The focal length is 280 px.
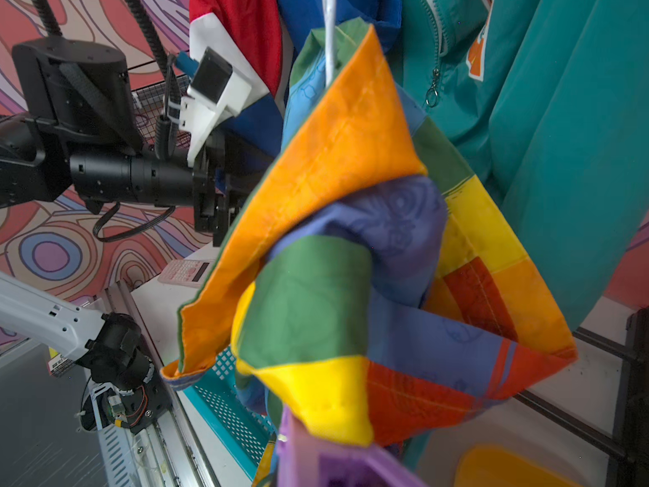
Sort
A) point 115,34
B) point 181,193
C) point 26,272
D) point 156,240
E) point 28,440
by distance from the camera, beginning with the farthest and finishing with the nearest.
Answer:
point 156,240 → point 26,272 → point 115,34 → point 28,440 → point 181,193

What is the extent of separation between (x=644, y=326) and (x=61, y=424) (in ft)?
3.375

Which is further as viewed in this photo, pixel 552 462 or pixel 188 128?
pixel 552 462

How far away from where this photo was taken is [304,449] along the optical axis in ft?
0.203

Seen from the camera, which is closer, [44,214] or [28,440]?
[28,440]

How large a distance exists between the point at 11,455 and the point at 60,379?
12.4cm

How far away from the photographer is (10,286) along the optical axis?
0.372 m

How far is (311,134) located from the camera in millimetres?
69

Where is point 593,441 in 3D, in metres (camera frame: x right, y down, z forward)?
(0.363, 0.250, 0.393)

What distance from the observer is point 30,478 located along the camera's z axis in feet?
1.431

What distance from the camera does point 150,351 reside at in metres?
0.581

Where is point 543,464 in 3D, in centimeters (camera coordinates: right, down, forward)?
(30.5, 28.6, 40.2)

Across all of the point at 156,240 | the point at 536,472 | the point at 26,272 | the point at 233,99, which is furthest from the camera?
the point at 156,240

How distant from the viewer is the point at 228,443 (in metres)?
0.357

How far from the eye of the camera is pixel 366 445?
6.2 centimetres

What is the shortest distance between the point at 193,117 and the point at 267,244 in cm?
22.6

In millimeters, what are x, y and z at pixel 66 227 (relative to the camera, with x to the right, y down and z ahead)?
(-584, -34, 616)

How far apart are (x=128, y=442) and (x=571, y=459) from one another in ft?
2.225

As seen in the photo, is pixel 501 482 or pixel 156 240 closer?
pixel 501 482

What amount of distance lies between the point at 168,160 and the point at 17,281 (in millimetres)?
332

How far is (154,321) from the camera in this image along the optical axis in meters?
0.640

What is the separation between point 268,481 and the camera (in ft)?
0.195

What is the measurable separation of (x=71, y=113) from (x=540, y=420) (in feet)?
2.192
